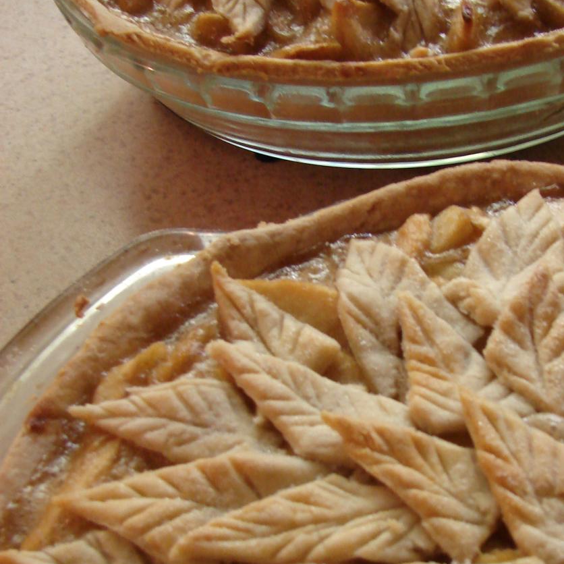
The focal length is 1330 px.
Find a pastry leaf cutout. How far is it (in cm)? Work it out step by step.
Pixel: (186, 501)
Opposite edges: (69, 510), (320, 467)
Size in pixels = sqrt((320 - 69)^2 + (510 - 467)^2) = 255 px
Real size ≈ 5.8 cm
Distance = focal length * real size / size in pixels = 1330 * 5.8 / 255 = 30.3 cm
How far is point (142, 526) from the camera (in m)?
0.30
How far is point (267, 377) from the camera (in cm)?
31.8
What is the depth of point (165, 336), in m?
0.34
